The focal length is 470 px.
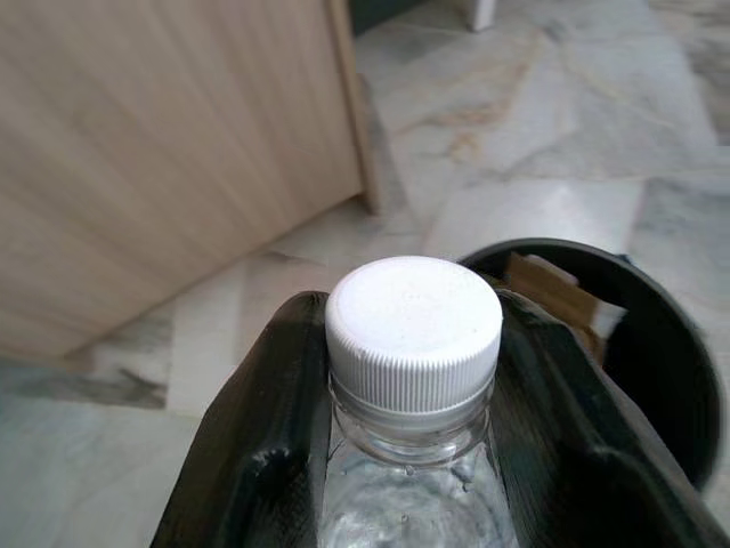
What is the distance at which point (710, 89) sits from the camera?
0.873 m

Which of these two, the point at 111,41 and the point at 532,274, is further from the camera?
the point at 532,274

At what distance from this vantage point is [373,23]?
2.316 ft

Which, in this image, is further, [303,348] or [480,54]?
[480,54]

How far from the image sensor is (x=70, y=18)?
0.331 metres

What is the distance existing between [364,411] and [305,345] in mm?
15

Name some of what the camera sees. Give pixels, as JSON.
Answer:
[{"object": "clear plastic bottle", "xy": [414, 332]}]

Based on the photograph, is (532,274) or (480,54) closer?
(532,274)

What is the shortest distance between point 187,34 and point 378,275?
15.51 inches

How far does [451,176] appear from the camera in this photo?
2.803 ft

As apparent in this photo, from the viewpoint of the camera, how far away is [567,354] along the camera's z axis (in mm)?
64

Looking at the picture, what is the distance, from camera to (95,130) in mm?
418

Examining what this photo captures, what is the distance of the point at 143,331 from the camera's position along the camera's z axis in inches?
32.67

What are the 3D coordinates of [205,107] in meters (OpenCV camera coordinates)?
(-0.162, -0.163, 0.462)

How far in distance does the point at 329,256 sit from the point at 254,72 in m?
0.418

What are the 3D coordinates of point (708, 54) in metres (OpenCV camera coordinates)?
(0.662, -0.421, 0.897)

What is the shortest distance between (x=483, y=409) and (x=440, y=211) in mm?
779

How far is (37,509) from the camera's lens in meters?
0.786
